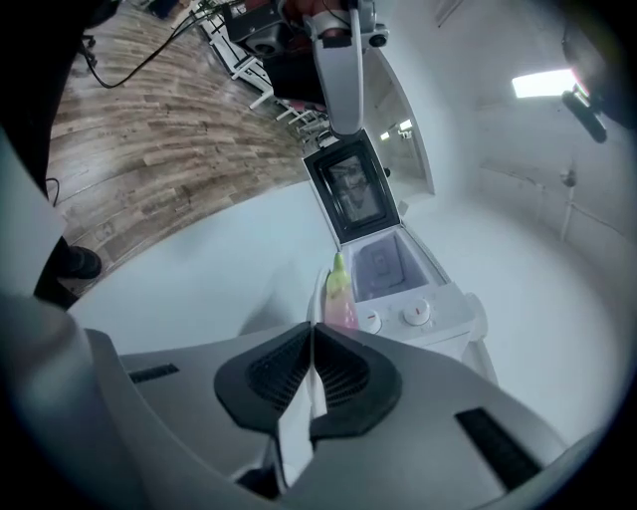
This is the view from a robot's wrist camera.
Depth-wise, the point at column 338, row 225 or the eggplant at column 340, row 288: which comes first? eggplant at column 340, row 288
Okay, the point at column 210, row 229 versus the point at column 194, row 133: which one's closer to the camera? point at column 210, row 229
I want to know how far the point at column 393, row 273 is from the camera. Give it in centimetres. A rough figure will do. 61
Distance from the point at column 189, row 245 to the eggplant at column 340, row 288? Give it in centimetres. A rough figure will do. 15
